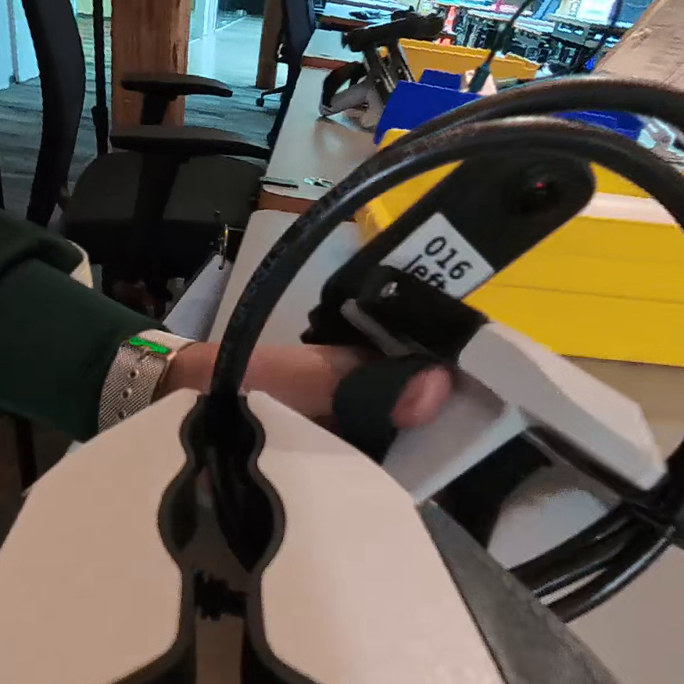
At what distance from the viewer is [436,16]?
3.807 ft

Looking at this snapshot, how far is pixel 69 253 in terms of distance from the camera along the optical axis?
32.3cm

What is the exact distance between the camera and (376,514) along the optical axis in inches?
3.70

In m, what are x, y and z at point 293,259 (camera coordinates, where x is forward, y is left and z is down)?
(0.121, 0.010, -0.014)

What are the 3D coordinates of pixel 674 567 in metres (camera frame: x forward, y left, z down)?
(0.318, -0.151, 0.109)

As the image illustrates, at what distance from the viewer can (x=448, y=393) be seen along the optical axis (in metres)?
0.186

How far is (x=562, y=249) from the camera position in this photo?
444 millimetres

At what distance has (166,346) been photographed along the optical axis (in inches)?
11.22

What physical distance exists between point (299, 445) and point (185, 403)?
0.082 feet

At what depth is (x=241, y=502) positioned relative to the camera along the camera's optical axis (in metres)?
0.126

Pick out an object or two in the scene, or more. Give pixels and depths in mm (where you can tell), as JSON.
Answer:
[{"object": "office chair", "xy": [164, 170], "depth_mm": 977}, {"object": "yellow bin", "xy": [652, 284], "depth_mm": 469}, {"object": "blue bin", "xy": [433, 98]}]

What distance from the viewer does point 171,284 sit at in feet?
3.696
